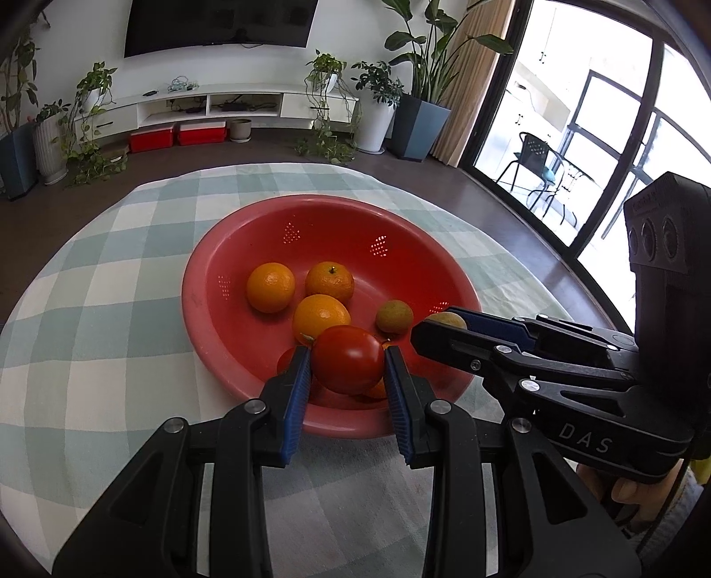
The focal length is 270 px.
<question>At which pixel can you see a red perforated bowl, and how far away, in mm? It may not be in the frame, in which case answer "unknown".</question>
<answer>x=209, y=311, 131 mm</answer>
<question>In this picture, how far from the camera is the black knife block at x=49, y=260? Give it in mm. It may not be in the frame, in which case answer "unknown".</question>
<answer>unknown</answer>
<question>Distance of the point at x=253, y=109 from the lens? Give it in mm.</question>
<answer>1538</answer>
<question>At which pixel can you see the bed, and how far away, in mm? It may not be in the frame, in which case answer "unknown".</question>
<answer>unknown</answer>
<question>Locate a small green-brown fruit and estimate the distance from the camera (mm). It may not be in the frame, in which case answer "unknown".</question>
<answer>x=394, y=317, 199 mm</answer>
